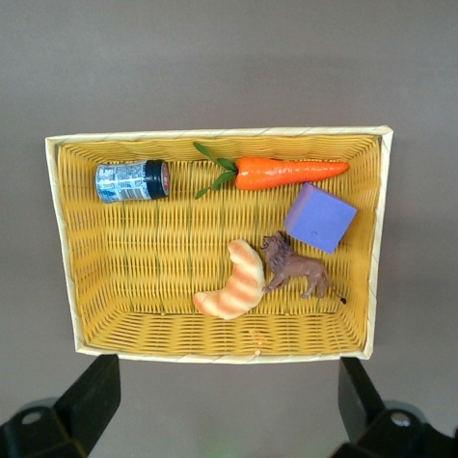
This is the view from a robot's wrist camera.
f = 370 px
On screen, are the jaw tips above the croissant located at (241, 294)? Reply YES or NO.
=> NO.
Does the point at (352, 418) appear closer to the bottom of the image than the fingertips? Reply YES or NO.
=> YES.
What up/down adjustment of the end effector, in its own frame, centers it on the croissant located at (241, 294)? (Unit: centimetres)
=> Down by 6.4 cm.
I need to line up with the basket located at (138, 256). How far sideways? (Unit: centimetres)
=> Left by 15.1 cm.
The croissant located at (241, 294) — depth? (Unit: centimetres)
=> 49.0 cm.
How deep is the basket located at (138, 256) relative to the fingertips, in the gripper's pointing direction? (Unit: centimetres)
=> 35.2 cm.
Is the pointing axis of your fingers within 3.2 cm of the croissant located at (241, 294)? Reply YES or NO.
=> NO.
